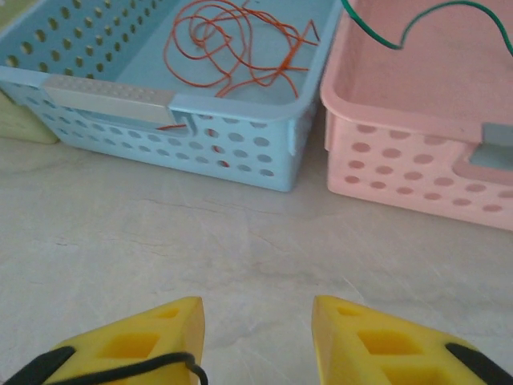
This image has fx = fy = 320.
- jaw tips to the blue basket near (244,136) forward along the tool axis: 96 millimeters
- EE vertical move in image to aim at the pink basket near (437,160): up
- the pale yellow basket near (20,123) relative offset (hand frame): left 182 millimeters, up 14 millimeters, forward 172 millimeters
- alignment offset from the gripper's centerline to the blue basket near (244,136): left 6 millimeters, up 26 millimeters
